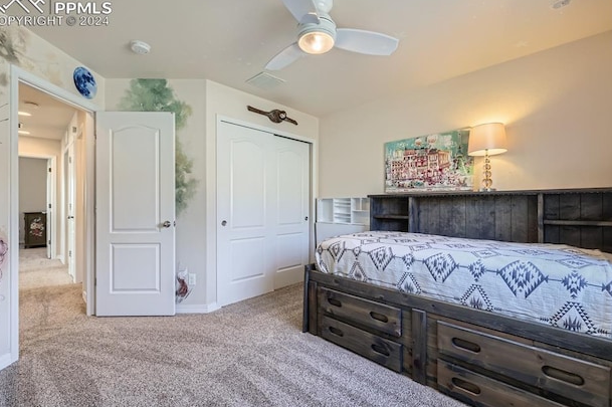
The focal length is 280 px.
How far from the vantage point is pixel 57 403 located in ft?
5.21

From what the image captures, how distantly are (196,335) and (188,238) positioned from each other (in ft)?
3.32

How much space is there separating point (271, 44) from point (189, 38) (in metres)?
0.65

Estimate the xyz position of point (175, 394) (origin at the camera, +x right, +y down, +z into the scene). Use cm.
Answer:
(-77, 113, 167)

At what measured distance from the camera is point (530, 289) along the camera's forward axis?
4.62 feet

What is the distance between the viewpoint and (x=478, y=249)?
1.79 meters

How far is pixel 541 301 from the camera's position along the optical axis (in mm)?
1372

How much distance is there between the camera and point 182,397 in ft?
5.38

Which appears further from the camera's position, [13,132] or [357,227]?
[357,227]

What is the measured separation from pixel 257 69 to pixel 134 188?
5.65 feet

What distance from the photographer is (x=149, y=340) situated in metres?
2.33

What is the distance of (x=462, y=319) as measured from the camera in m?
1.60

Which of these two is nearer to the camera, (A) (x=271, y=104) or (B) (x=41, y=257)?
(A) (x=271, y=104)

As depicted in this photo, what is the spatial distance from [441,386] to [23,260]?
24.3 ft

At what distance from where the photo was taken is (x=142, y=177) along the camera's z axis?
2877 mm

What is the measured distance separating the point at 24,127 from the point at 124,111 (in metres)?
3.33

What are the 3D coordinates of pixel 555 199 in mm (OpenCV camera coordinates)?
(2047, -33, 2302)

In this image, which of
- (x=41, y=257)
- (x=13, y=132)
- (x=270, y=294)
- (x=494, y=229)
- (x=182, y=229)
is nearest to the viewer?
(x=13, y=132)

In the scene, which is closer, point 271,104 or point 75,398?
point 75,398

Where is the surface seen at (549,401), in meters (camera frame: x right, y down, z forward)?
(1.16, 0.94, 1.33)

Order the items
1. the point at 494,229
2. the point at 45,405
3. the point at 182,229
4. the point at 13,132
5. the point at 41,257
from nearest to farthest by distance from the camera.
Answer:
the point at 45,405, the point at 13,132, the point at 494,229, the point at 182,229, the point at 41,257

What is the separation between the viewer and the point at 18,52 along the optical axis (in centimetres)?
210

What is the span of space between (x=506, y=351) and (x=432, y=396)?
505 mm
